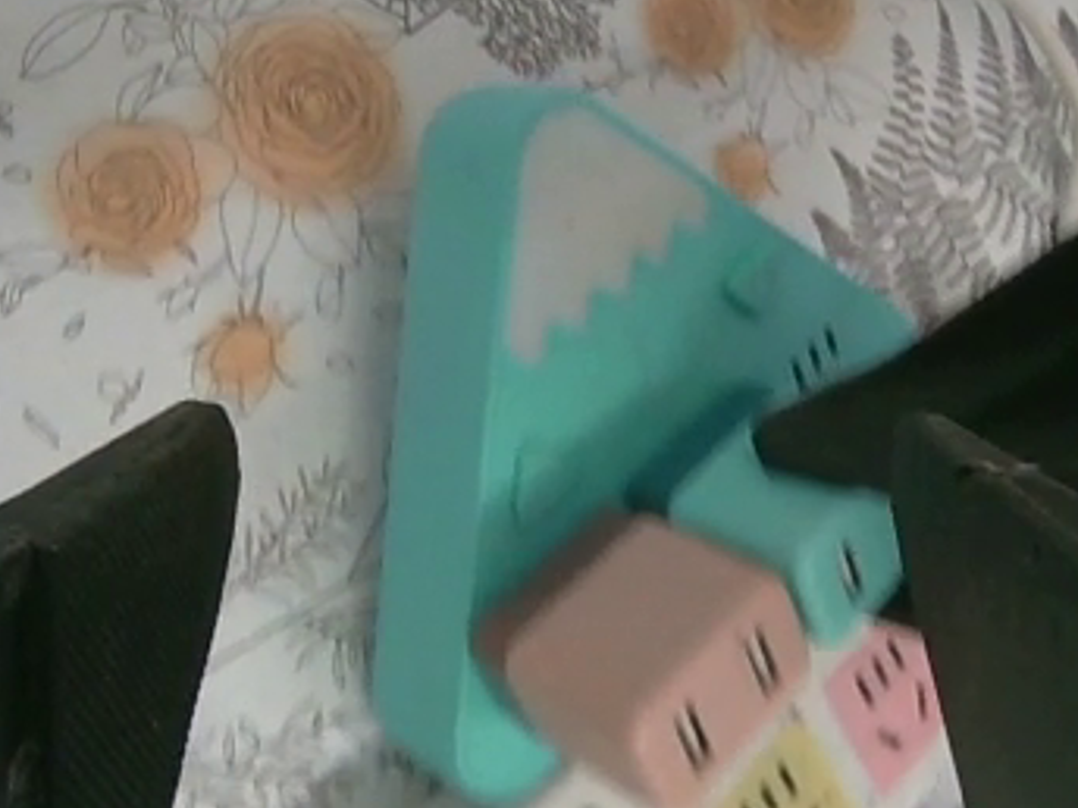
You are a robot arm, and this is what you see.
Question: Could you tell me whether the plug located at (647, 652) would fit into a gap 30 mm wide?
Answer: No

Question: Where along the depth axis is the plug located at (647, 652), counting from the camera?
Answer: ~200 mm

